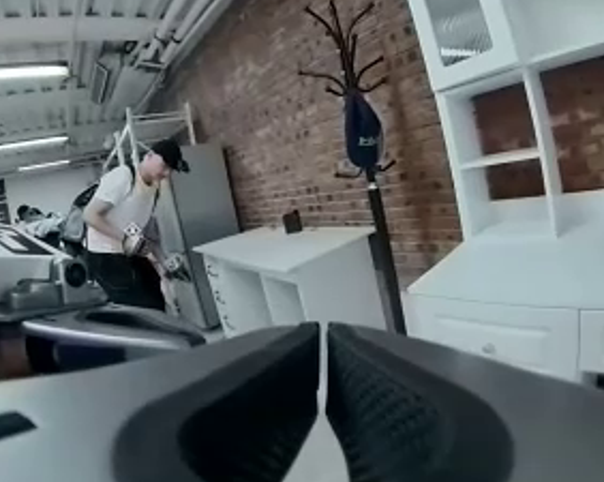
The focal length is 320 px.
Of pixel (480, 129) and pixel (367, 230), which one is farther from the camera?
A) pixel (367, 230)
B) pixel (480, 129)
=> A) pixel (367, 230)
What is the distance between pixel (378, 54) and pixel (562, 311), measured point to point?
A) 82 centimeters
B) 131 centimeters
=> B) 131 centimeters
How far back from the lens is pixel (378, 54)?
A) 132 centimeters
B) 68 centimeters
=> A) 132 centimeters
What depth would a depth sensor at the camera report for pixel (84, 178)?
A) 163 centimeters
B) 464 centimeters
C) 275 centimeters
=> B) 464 centimeters
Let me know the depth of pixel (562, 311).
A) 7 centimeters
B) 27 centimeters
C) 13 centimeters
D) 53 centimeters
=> D) 53 centimeters
